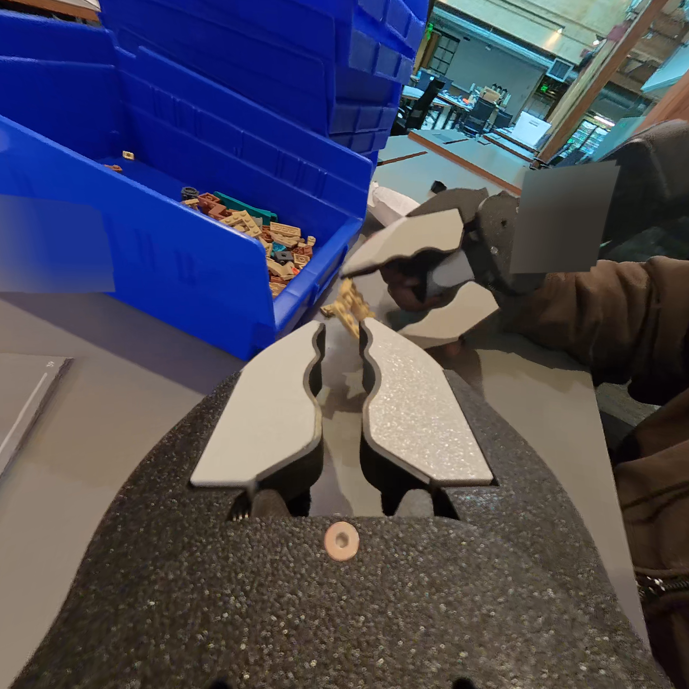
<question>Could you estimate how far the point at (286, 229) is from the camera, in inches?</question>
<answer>about 12.5 in</answer>
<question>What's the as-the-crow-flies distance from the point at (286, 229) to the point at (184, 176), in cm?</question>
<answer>about 13.5 cm</answer>
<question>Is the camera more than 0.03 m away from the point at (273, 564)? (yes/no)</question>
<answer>yes</answer>
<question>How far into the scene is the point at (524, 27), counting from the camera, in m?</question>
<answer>about 4.605 m</answer>
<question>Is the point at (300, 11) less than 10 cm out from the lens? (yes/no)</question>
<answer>no</answer>
